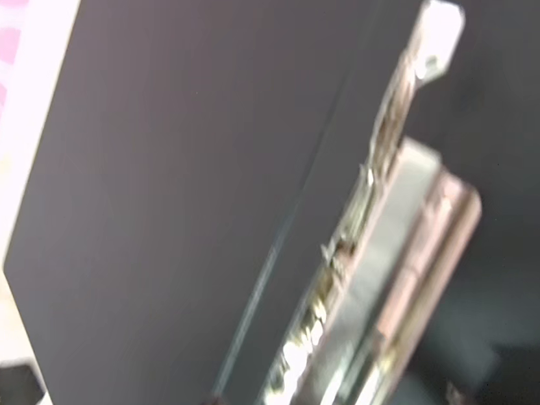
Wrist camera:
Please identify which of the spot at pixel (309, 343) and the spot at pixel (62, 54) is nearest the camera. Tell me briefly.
The spot at pixel (309, 343).
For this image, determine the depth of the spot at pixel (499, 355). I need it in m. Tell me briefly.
I'd estimate 0.096 metres.
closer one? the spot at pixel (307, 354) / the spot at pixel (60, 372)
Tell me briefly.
The spot at pixel (307, 354), it seems.
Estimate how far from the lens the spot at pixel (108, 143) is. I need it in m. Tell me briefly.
It's roughly 0.248 metres from the lens.
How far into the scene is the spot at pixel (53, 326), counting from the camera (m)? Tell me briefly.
Looks like 0.275 metres.
